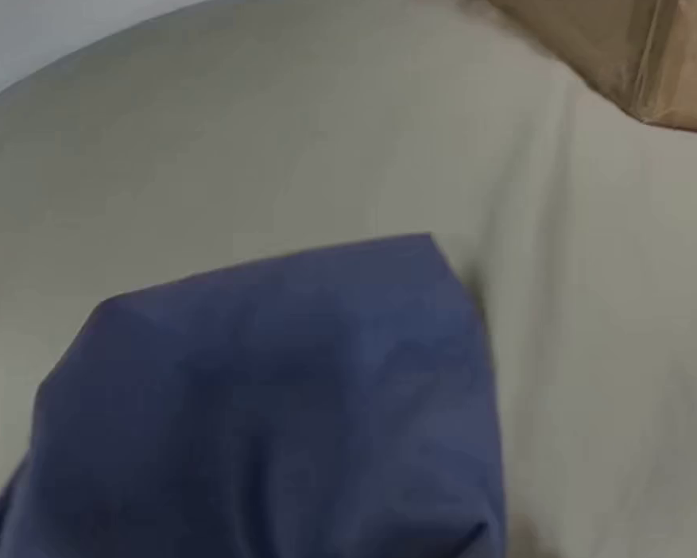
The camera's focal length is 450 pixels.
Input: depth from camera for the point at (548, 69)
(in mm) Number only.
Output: 266
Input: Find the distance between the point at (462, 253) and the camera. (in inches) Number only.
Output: 5.8
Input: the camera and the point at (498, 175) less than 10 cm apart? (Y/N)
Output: N.
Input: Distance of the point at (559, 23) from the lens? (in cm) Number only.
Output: 26.3
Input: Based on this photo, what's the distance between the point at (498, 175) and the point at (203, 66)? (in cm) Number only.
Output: 25.6
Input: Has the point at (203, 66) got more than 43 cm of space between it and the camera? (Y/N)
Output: N.
